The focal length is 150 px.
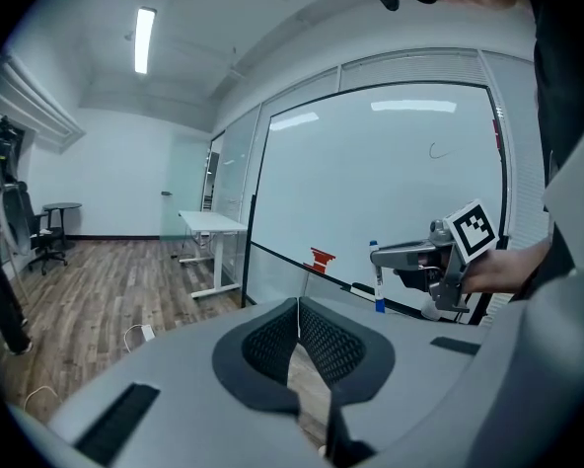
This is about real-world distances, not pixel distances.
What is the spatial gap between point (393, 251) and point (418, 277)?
0.084 m

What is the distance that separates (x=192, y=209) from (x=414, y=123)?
347.2 centimetres

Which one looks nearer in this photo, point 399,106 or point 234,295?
point 399,106

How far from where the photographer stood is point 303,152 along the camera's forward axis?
70.6 centimetres

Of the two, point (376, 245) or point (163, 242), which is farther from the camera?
point (163, 242)

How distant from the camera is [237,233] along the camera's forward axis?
1.751 metres

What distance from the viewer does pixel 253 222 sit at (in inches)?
38.59

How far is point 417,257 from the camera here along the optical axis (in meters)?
0.181

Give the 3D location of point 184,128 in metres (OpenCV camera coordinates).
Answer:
(-2.152, -2.079, 2.193)

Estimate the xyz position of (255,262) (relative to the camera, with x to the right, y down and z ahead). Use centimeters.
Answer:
(-38.7, 29.7, 152.3)

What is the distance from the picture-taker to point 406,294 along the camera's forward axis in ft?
1.420

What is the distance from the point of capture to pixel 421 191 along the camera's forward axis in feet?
1.300

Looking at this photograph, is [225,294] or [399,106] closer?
[399,106]

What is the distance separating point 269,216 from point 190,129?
10.201 ft

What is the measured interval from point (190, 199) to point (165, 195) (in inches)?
20.53

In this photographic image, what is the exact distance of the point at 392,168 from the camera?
45.5 centimetres

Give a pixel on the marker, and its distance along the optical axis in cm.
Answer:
(377, 279), 24.4 cm

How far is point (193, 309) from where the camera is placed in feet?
3.954
